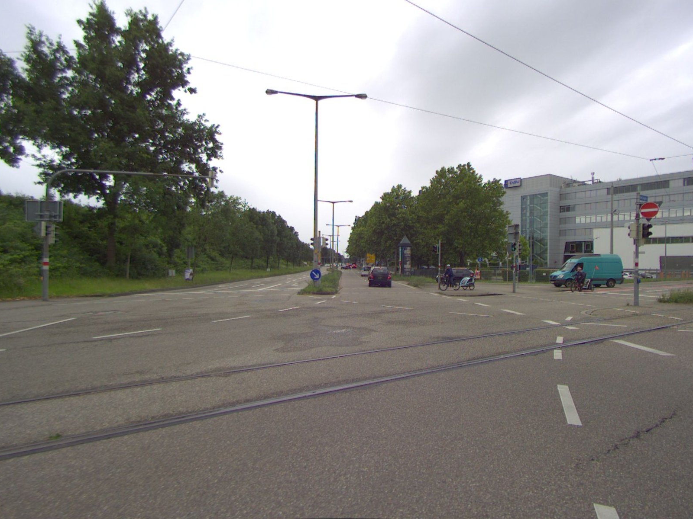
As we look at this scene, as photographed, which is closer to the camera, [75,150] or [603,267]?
[75,150]

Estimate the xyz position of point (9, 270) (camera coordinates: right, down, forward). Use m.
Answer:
(-15.47, 0.48, 19.50)

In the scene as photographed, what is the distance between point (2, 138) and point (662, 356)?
3448 cm

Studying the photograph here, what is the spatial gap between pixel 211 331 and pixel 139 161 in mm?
33181

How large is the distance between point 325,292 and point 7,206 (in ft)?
76.8

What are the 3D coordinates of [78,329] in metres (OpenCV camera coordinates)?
(-5.62, 1.42, 8.89)

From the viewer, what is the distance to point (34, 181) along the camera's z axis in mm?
35614

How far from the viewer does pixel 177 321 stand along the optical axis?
9913mm

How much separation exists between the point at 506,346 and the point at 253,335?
4.61 metres

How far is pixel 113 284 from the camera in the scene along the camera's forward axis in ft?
81.8

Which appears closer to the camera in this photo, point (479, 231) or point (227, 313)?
point (227, 313)

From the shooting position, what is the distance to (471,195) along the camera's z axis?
5798 centimetres

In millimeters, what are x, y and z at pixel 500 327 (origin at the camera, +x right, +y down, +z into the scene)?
(3345, 1417, 9254)

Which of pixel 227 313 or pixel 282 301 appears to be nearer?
pixel 227 313

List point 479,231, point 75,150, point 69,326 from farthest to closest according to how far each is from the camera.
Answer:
1. point 479,231
2. point 75,150
3. point 69,326

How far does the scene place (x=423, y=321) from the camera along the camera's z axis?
32.8ft

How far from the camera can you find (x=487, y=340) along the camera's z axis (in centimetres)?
776

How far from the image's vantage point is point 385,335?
8.22 metres

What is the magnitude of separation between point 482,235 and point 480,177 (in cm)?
802

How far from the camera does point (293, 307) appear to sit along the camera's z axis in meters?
13.1

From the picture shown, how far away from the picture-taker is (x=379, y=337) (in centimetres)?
801

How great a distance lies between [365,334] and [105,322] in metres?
6.08

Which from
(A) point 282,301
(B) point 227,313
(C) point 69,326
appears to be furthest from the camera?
(A) point 282,301
